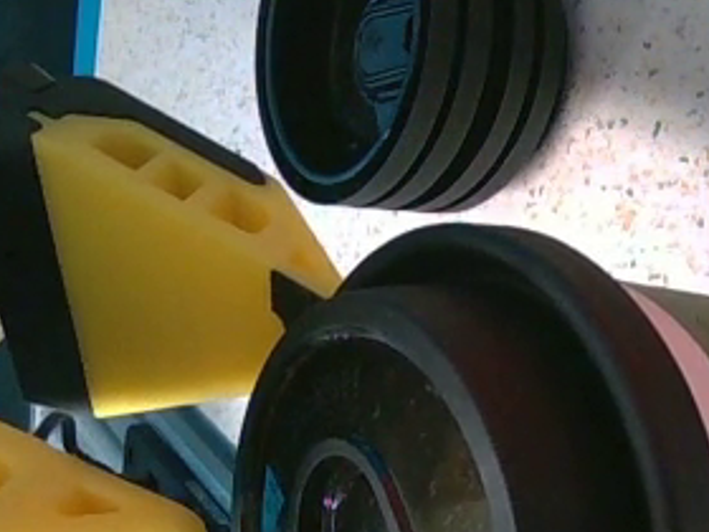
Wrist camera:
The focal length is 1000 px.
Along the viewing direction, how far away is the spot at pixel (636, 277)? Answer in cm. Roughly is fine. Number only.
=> 25
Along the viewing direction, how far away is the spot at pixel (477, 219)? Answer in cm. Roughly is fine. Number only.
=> 31
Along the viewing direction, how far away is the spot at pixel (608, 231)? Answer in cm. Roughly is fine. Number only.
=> 26
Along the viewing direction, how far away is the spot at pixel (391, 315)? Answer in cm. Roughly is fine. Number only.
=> 11
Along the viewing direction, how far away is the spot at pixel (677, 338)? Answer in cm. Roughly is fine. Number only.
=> 11
